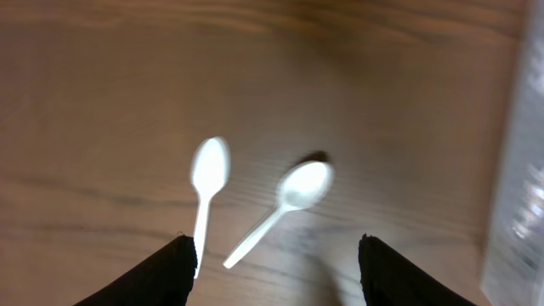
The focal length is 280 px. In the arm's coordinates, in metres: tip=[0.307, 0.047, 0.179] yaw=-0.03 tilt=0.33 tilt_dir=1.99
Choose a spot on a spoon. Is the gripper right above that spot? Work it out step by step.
Spoon: pixel (303, 186)
Spot straight below the gripper: (301, 157)
Gap right in the picture ≈ 0.003 m
Gap up in the picture ≈ -0.029 m
Picture right, in the arm's axes = (cos(yaw), sin(yaw)) = (cos(-0.03), sin(-0.03)) = (1.000, -0.030)
Picture up, in the arm's axes = (-sin(yaw), cos(yaw)) = (0.030, 1.000)
Move = gap right · picture right + gap up · picture up = 0.003 · (1.000, -0.030) + (-0.029) · (0.030, 1.000) = (0.002, -0.029) m
Goal = tip + move = (0.307, 0.047) + (0.002, -0.029) = (0.309, 0.018) m
Length of the move = √(0.002² + (-0.029)²) = 0.029 m
Lined up (within 0.02 m)? 0.029 ≥ 0.02, so no
